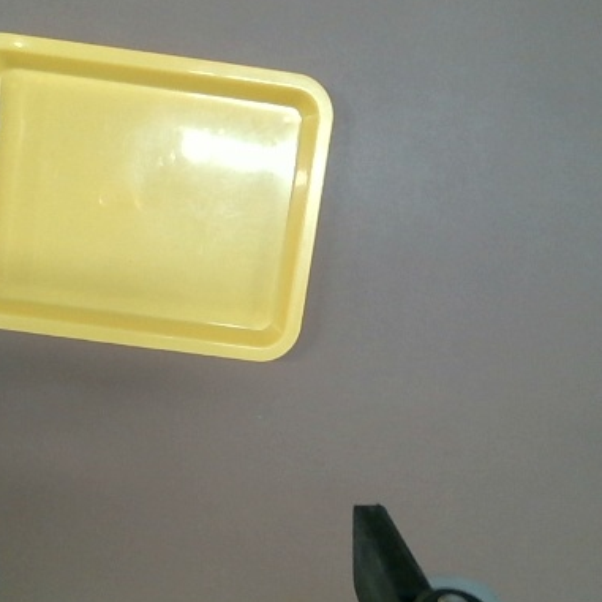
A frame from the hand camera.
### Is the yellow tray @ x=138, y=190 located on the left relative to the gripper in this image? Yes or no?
yes

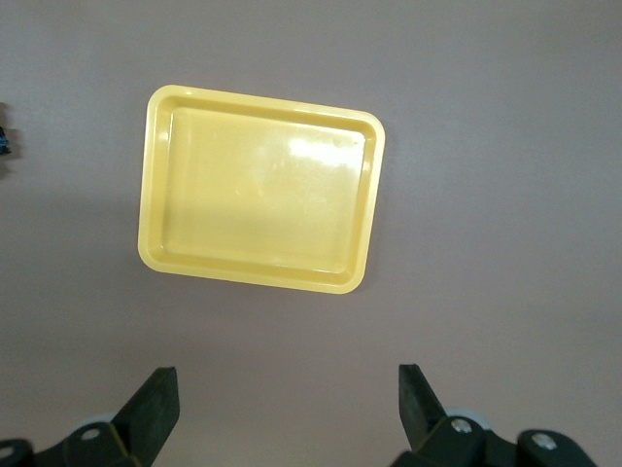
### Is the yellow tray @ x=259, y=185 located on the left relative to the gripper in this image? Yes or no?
yes

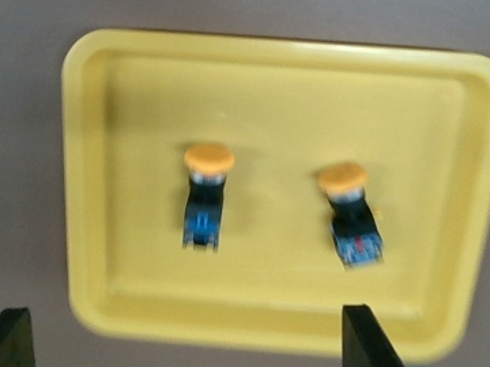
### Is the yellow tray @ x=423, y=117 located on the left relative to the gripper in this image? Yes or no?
no

